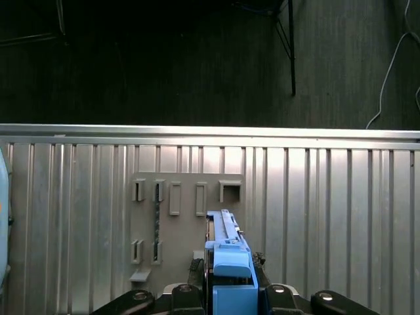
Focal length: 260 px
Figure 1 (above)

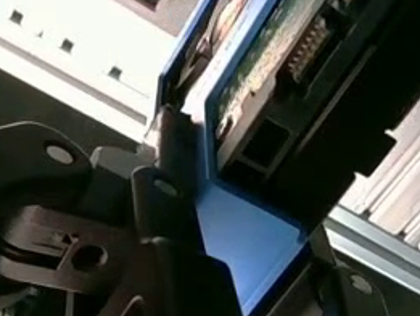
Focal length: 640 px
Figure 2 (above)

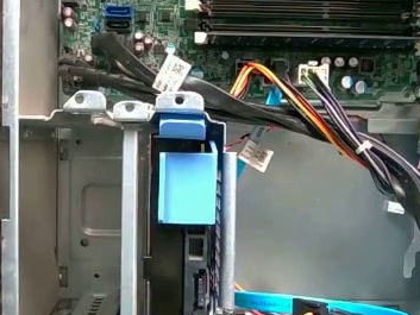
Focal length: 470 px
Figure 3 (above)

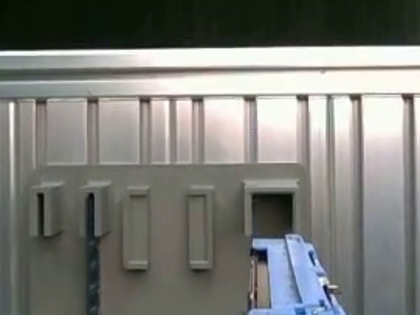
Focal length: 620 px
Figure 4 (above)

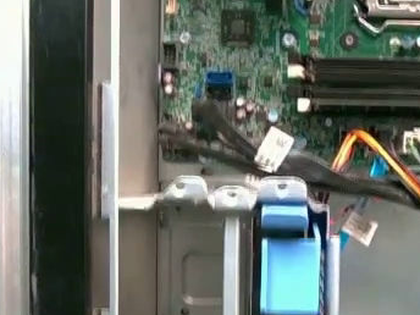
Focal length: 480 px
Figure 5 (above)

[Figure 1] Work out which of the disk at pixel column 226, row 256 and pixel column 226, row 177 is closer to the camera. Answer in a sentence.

Between pixel column 226, row 177 and the disk at pixel column 226, row 256, the nearer to the camera turns out to be the disk at pixel column 226, row 256.

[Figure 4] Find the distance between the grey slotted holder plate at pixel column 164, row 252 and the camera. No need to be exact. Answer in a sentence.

The camera sees the grey slotted holder plate at pixel column 164, row 252 at a depth of 0.46 m.

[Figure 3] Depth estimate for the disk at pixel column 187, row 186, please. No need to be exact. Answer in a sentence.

The disk at pixel column 187, row 186 sits 0.17 m from the camera.

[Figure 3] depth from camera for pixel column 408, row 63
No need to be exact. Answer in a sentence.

The camera sees pixel column 408, row 63 at a depth of 0.32 m.

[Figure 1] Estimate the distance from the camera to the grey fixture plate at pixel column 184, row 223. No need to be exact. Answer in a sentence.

The distance between the lens and the grey fixture plate at pixel column 184, row 223 is 0.47 m.

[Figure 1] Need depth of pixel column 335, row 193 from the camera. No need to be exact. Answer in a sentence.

By my estimate, pixel column 335, row 193 is 0.48 m from the camera.

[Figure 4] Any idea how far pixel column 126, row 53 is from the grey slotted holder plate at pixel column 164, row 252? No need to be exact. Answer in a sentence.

Pixel column 126, row 53 and the grey slotted holder plate at pixel column 164, row 252 are 0.15 m apart.

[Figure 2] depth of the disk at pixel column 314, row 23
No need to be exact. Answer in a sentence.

Relative to the camera, the disk at pixel column 314, row 23 sits at a depth of 0.12 m.

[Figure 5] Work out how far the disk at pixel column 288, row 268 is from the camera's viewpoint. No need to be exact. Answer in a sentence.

Along the camera's viewing axis, the disk at pixel column 288, row 268 is 0.17 m out.

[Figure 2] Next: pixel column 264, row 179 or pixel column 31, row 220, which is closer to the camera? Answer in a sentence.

Out of pixel column 264, row 179 and pixel column 31, row 220, closest to the camera is pixel column 31, row 220.

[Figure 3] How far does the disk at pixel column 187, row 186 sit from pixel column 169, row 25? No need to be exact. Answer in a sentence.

The actual distance between pixel column 169, row 25 and the disk at pixel column 187, row 186 is close to 0.17 m.

